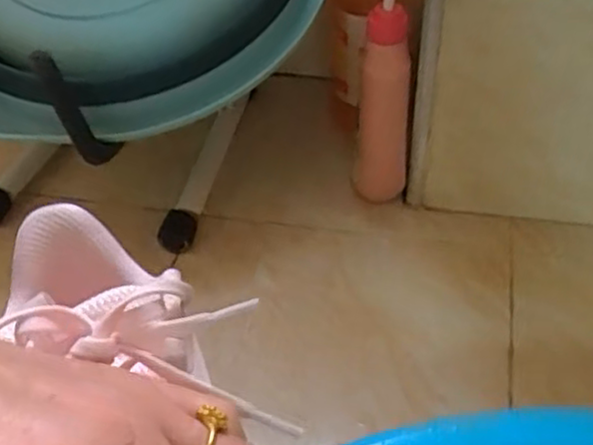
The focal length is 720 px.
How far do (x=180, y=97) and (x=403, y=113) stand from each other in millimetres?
216

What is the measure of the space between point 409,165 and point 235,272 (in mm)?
194

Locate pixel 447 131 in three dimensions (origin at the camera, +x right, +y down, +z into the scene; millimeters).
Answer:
(133, -80, 644)

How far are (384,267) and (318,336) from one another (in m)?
0.099

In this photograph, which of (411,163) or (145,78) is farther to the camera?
(411,163)

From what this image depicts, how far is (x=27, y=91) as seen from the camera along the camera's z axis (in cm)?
55.7

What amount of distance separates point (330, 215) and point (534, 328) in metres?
0.220

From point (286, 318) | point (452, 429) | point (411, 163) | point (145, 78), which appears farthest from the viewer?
point (411, 163)

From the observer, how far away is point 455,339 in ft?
1.910

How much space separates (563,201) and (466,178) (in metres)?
0.090

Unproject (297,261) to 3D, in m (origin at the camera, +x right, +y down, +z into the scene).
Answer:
(0.001, 0.037, 0.663)

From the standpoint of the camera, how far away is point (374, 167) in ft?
2.277

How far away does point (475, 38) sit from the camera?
58.9 centimetres

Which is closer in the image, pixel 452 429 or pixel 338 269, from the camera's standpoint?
pixel 452 429

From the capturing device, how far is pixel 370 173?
2.291 feet

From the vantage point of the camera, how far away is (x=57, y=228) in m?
0.317

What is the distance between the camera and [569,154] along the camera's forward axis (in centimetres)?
64.0

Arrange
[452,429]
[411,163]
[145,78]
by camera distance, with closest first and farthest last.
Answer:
[452,429] → [145,78] → [411,163]

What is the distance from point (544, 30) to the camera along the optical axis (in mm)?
558

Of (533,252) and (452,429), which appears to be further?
(533,252)

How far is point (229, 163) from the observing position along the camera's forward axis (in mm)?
808

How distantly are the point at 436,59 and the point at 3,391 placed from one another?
0.498m

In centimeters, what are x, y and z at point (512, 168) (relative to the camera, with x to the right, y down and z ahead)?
(19.3, -4.8, 65.5)
